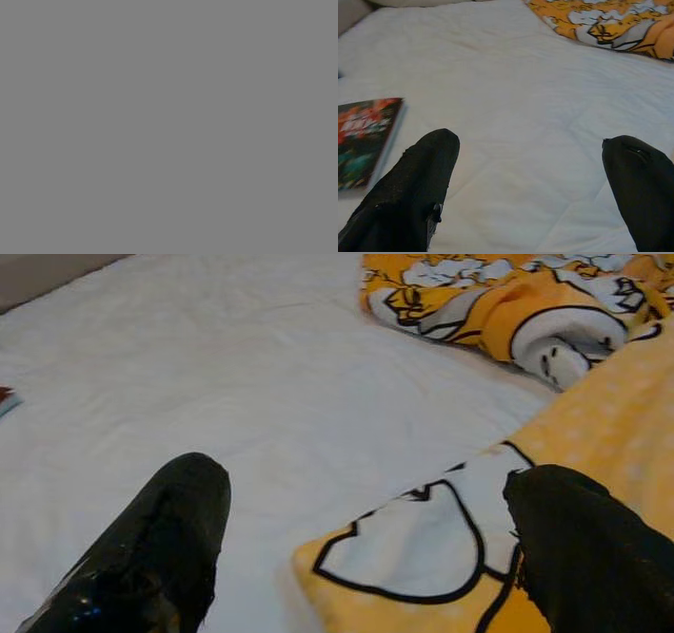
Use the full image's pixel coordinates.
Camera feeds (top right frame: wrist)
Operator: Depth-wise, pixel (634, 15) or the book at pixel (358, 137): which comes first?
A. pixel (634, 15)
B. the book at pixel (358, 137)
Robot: B
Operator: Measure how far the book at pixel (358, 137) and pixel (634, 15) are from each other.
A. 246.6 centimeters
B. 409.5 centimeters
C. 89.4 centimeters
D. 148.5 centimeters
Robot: C
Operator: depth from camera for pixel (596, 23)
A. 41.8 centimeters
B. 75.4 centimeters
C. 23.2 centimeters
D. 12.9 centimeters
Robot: B
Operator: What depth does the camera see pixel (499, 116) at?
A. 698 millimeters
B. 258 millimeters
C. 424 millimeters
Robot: C
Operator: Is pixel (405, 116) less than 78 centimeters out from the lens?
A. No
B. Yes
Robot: B
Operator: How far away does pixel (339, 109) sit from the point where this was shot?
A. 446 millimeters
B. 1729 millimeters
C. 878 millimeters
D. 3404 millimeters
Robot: A
